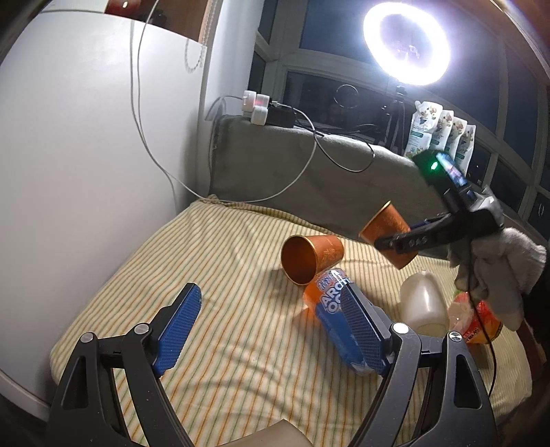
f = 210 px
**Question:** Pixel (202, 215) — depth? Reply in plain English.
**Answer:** Somewhere near 420 mm.

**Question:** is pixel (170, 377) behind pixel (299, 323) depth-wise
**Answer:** No

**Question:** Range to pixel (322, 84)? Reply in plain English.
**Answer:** Depth: 976 mm.

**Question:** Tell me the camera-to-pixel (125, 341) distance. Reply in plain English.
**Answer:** I'd estimate 61 mm.

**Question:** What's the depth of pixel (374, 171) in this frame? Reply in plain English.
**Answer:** Roughly 421 mm.

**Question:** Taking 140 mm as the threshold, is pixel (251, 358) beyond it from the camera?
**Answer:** Yes

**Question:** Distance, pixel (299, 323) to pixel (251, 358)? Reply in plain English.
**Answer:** roughly 78 mm

